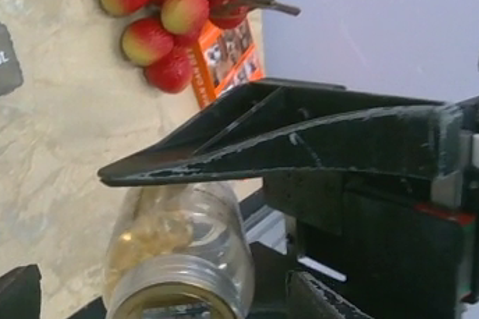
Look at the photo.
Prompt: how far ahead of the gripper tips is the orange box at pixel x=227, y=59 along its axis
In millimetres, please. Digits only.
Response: 373

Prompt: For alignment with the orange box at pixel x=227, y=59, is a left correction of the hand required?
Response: Nope.

